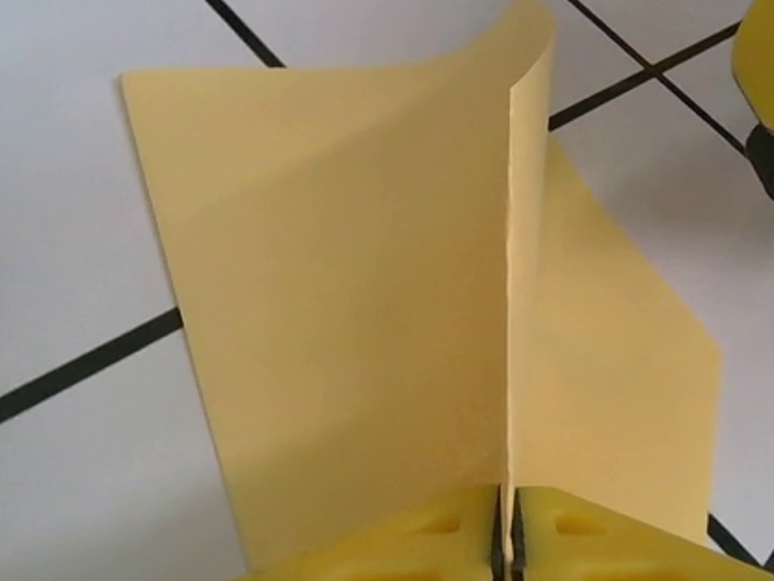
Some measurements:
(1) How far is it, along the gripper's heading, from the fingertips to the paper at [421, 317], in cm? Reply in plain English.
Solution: Around 4.9 cm forward.
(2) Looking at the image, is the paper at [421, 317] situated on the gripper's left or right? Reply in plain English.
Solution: Left, I think.
